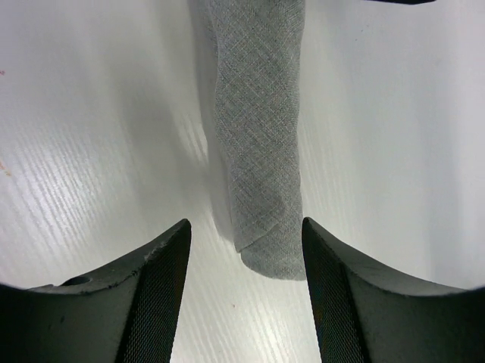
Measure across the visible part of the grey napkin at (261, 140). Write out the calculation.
Actual size ≈ 4.5 cm
Edge pixels: (217, 140), (297, 140)
Apparent size = 297 - 217 = 80 px
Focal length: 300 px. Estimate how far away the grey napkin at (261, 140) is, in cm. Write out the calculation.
Depth = focal length · actual size / apparent size = 300 · 4.5 / 80 = 16.9 cm
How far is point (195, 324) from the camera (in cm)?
20.8
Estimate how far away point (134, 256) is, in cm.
9.3
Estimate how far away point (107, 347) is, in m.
0.065
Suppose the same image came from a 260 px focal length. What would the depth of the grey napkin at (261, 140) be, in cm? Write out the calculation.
Depth = focal length · actual size / apparent size = 260 · 4.5 / 80 = 14.6 cm
